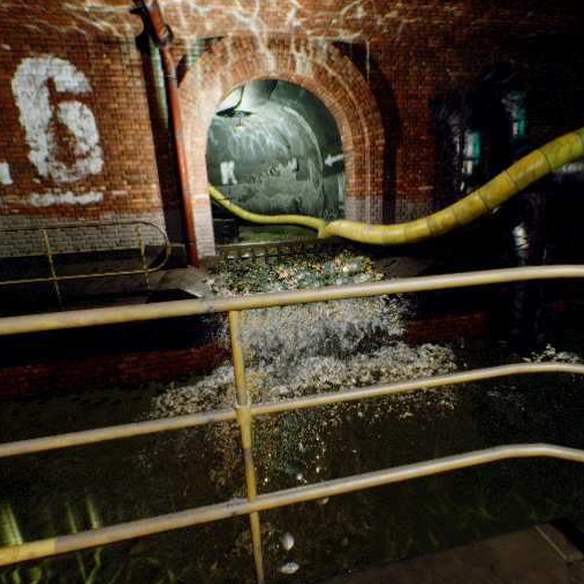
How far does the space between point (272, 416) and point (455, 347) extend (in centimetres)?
376

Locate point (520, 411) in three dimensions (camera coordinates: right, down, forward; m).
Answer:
(3.98, 2.08, 6.25)

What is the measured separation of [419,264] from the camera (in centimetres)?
662

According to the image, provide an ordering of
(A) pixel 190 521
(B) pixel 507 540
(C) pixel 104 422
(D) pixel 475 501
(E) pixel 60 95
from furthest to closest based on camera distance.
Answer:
(D) pixel 475 501
(E) pixel 60 95
(C) pixel 104 422
(B) pixel 507 540
(A) pixel 190 521

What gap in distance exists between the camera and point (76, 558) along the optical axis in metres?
6.46

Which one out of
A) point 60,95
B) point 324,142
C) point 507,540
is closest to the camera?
point 507,540

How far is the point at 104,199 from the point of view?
7387 millimetres

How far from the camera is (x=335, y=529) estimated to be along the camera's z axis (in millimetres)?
6984

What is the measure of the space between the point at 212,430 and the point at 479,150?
7355mm

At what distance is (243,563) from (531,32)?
1175 centimetres

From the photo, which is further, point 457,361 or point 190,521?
point 457,361

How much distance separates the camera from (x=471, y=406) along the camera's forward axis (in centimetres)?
746

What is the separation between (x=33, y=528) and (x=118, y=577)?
1644mm

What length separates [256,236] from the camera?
15876mm

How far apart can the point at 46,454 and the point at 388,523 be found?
620 centimetres

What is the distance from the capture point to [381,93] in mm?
7796

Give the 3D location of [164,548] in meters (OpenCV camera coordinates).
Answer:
(-2.28, 4.62, 6.73)

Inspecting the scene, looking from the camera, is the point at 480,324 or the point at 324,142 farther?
the point at 324,142

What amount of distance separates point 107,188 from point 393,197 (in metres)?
6.02

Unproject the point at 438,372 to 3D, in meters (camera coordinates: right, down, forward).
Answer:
(2.88, 1.58, 7.11)

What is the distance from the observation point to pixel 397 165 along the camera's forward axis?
823cm

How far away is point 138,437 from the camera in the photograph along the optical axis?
6.32 meters

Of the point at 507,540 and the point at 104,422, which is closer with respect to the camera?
the point at 507,540
